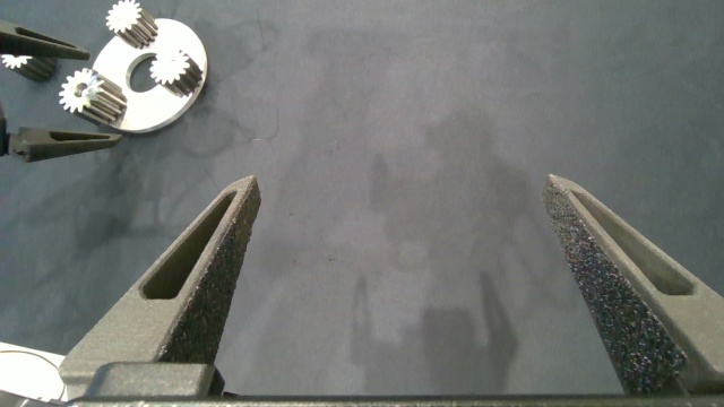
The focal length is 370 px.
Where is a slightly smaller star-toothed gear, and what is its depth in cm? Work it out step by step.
Location: (92, 96)
Opposite edges: (83, 117), (104, 77)
Apparent size = √((104 − 83)² + (117 − 77)²) = 45 px
Physical size ≈ 4.4 cm
Distance = focal length × physical size / apparent size = 370 × 4.4 / 45 = 36.2 cm
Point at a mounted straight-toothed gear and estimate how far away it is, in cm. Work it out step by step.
Location: (177, 72)
Opposite edges: (165, 87), (187, 54)
Apparent size = √((187 − 165)² + (87 − 54)²) = 40 px
Physical size ≈ 3.8 cm
Distance = focal length × physical size / apparent size = 370 × 3.8 / 40 = 35.1 cm
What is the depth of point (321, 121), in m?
0.342
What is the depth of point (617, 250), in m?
0.087
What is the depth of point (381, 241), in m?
0.306
